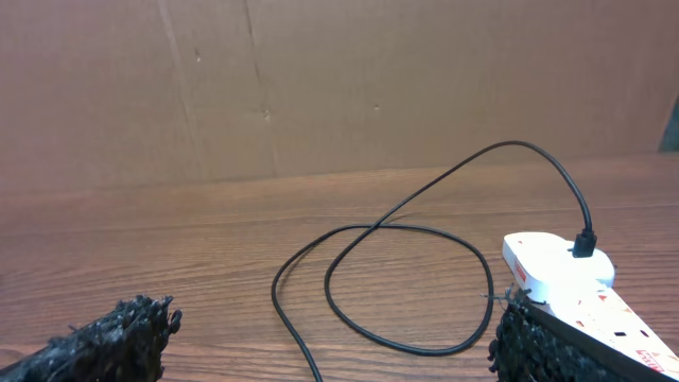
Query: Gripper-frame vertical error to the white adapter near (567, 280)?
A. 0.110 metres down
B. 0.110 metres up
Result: A
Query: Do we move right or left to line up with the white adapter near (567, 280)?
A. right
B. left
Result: A
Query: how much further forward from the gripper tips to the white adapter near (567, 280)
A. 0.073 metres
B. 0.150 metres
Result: B
